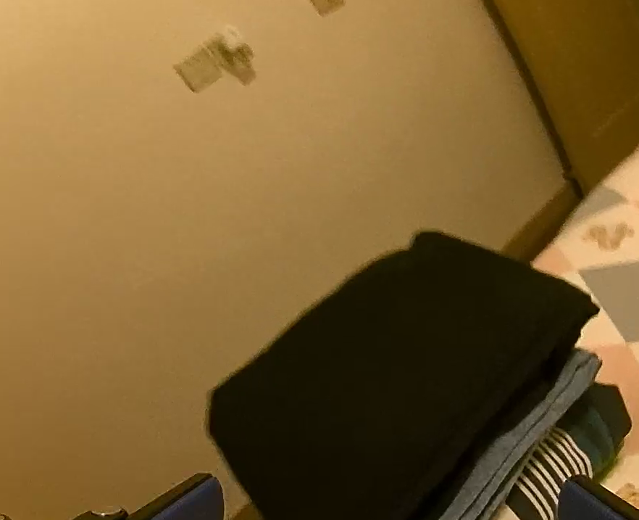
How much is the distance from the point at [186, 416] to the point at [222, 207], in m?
0.55 m.
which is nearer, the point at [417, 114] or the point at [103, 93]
The point at [103, 93].
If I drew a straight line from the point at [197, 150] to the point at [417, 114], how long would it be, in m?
0.66 m.
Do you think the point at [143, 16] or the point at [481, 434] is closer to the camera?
The point at [481, 434].
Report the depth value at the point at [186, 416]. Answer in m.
1.36 m.
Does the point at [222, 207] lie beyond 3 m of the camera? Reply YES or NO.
NO.
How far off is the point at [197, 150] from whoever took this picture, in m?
1.30 m.
